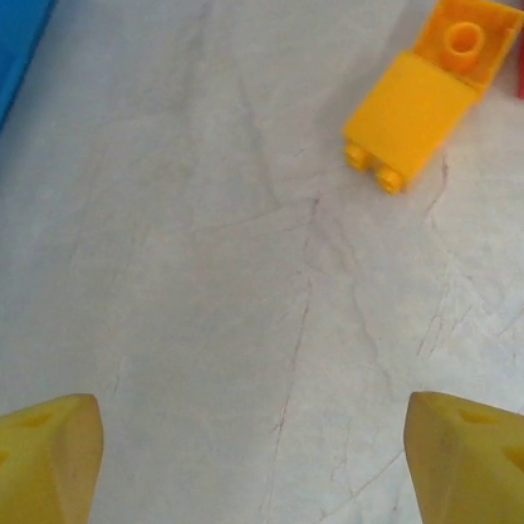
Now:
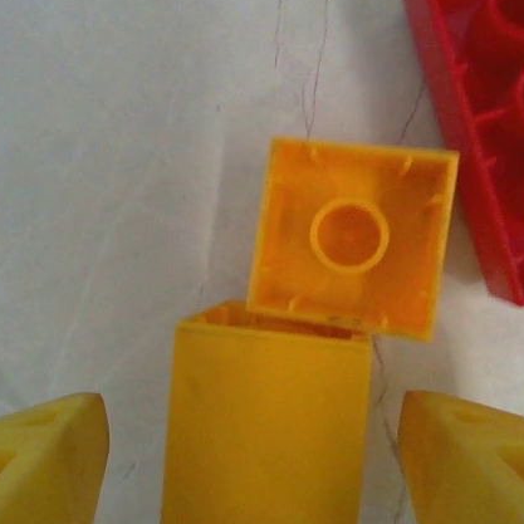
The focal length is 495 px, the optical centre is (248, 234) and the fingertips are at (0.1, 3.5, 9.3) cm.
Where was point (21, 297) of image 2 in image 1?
[269, 53]
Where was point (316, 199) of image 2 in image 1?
[455, 19]
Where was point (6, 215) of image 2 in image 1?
[274, 10]
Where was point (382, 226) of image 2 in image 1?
[481, 38]
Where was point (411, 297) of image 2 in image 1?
[483, 71]
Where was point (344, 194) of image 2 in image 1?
[467, 24]
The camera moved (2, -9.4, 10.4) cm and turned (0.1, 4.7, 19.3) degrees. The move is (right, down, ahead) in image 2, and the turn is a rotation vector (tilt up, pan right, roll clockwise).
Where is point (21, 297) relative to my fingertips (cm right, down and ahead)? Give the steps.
In image 1: (269, 53)
Lens distortion: small
Corrected for the turn = (269, 53) rotated by (-0.1, -4.7, -19.3) degrees = (168, 63)
Shift in y = 63 - 297 = -234 px
Pixels from centre = 63 - 234 = -171 px
Depth = (focal length * move down - pixels from centre * move ahead) / shift = (495 * (-9.4) - (-171) * 10.4) / (-234) = (-4653 - (-1778.4)) / (-234) = -2874.6 / (-234) = 12.3 cm
Right of the camera = (x - centre x) * depth / focal length = (21 - 248) * 12.3 / 495 = -5.6 cm
Down from the camera = (y - centre y) * depth / focal length = (297 - 234) * 12.3 / 495 = 1.6 cm
Offset = (right, down, depth) - fingertips = (-5.6, 1.6, 12.3) - (0.1, 3.5, 9.3) = (-5.7, -1.9, 3.0) cm
Between the fingers? no
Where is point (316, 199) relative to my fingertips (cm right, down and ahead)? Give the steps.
In image 1: (455, 19)
Lens distortion: small
Corrected for the turn = (455, 19) rotated by (-0.1, -4.7, -19.3) degrees = (330, -23)
Shift in y = -23 - 199 = -222 px
Pixels from centre = -23 - 234 = -257 px
Depth = (focal length * move down - pixels from centre * move ahead) / shift = (495 * (-9.4) - (-257) * 10.4) / (-222) = (-4653 - (-2672.8)) / (-222) = -1980.2 / (-222) = 8.9 cm
Right of the camera = (x - centre x) * depth / focal length = (316 - 248) * 8.9 / 495 = 1.2 cm
Down from the camera = (y - centre y) * depth / focal length = (199 - 234) * 8.9 / 495 = -0.6 cm
Offset = (right, down, depth) - fingertips = (1.2, -0.6, 8.9) - (0.1, 3.5, 9.3) = (1.1, -4.1, -0.4) cm
Between the fingers? no
